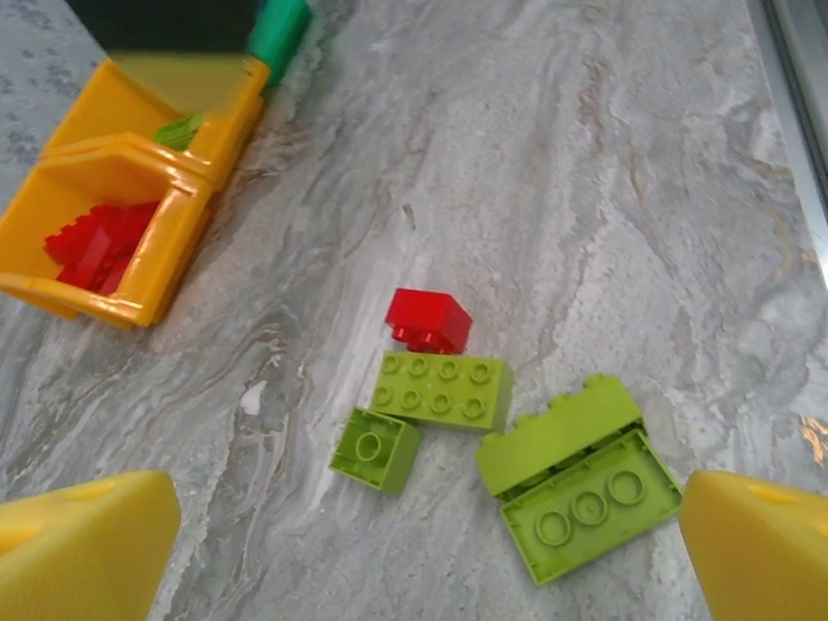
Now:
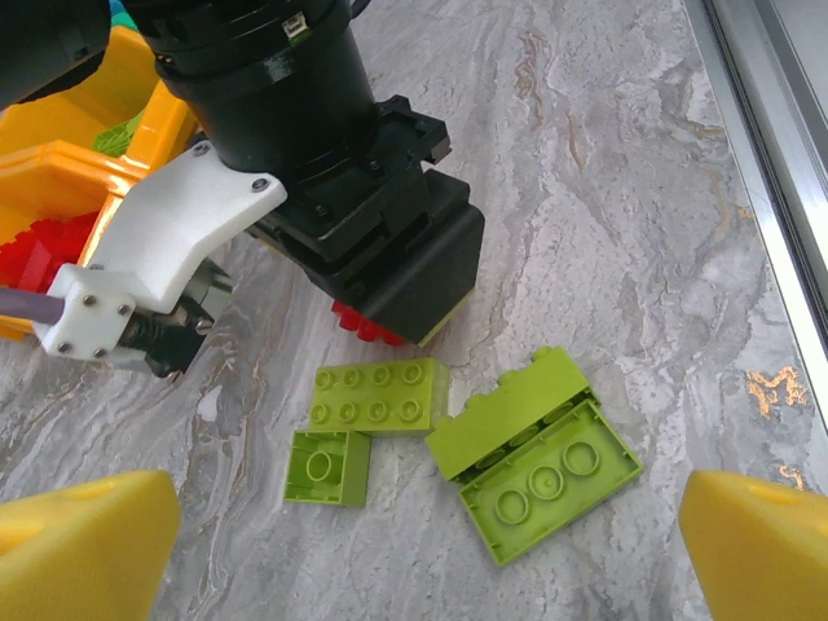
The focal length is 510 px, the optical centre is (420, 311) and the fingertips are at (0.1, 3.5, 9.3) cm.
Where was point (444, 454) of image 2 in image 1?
[490, 470]
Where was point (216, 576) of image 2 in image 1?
[250, 566]
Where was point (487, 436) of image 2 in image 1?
[533, 456]
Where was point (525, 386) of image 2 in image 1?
[576, 410]
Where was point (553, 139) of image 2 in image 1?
[613, 167]
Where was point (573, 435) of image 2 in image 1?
[619, 463]
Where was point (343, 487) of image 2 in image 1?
[386, 477]
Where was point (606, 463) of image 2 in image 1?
[651, 495]
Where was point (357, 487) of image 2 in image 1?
[399, 482]
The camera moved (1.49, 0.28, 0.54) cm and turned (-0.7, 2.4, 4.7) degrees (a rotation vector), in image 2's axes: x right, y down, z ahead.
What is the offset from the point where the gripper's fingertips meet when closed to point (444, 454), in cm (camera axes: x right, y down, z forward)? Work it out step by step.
In image 1: (490, 470)
Lens distortion: small
With the camera's turn undone = (490, 470) rotated by (0.7, -2.4, -4.7) degrees = (481, 457)
Shift in x = 481 - 444 = 37 px
Pixels from centre = 481 - 420 = 61 px
Depth = (focal length * move right - pixels from centre * move ahead) / shift = (510 * 1.49 - 61 * 0.54) / 37 = (759.9 - 32.94) / 37 = 726.96 / 37 = 19.6 cm
Right of the camera = (x - centre x) * depth / focal length = (444 - 420) * 19.6 / 510 = 0.9 cm
Down from the camera = (y - centre y) * depth / focal length = (454 - 311) * 19.6 / 510 = 5.5 cm
Offset = (right, down, depth) - fingertips = (0.9, 5.5, 19.6) - (0.1, 3.5, 9.3) = (0.8, 2.0, 10.3) cm
Between the fingers? no
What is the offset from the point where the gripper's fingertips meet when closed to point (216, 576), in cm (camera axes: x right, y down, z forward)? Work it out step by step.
In image 1: (250, 566)
Lens distortion: small
With the camera's turn undone = (250, 566) rotated by (0.7, -2.4, -4.7) degrees = (249, 576)
Shift in x = 249 - 216 = 33 px
Pixels from centre = 249 - 420 = -171 px
Depth = (focal length * move right - pixels from centre * move ahead) / shift = (510 * 1.49 - (-171) * 0.54) / 33 = (759.9 - (-92.34)) / 33 = 852.24 / 33 = 25.8 cm
Right of the camera: about -10.5 cm
Down from the camera: about 13.6 cm
Offset = (right, down, depth) - fingertips = (-10.5, 13.6, 25.8) - (0.1, 3.5, 9.3) = (-10.6, 10.1, 16.5) cm
Between the fingers? no
